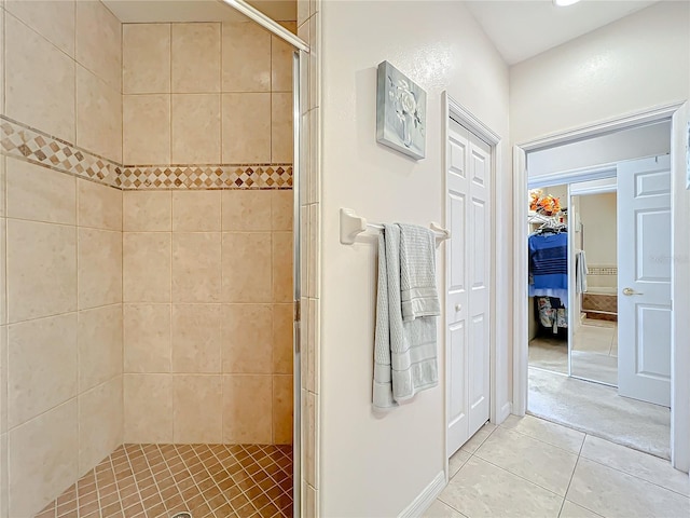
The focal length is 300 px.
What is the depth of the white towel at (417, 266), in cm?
121.0
